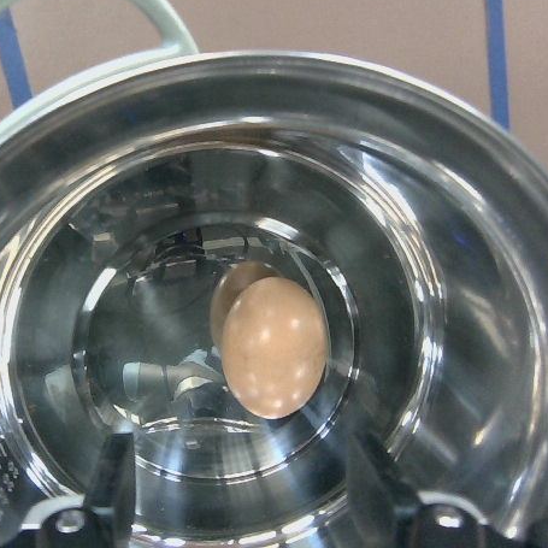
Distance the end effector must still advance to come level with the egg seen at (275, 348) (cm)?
6.7 cm
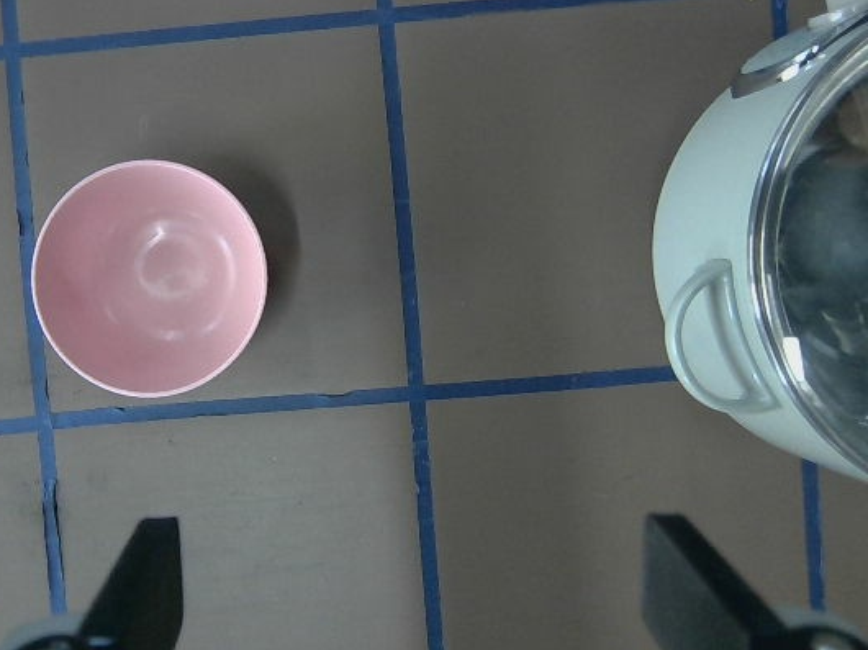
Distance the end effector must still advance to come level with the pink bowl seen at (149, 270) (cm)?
32.2 cm
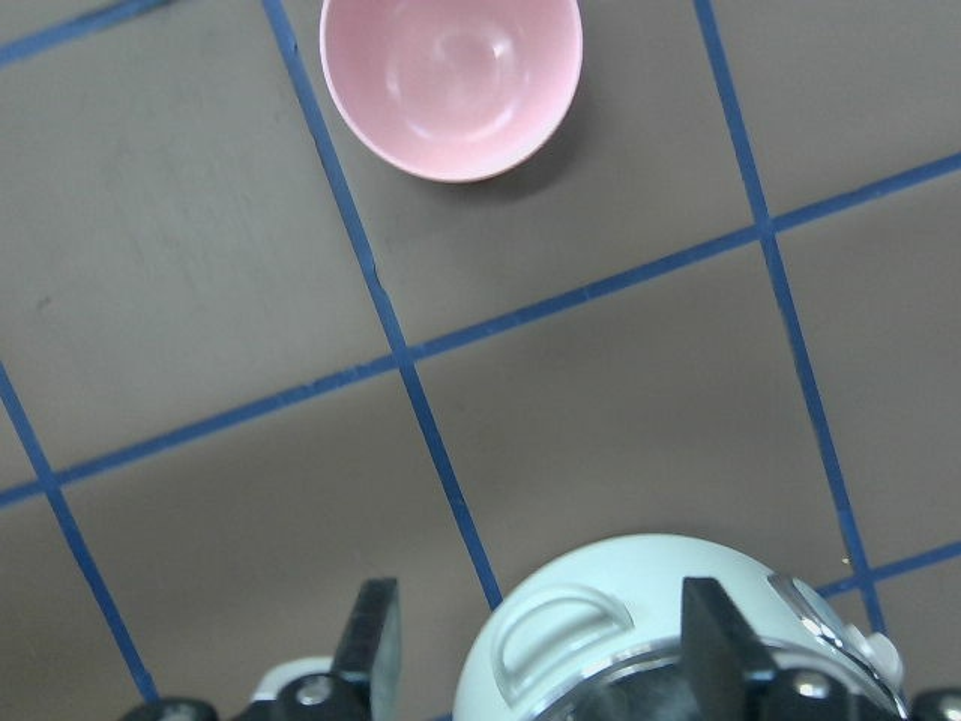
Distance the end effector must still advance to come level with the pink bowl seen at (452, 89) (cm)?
26.5 cm
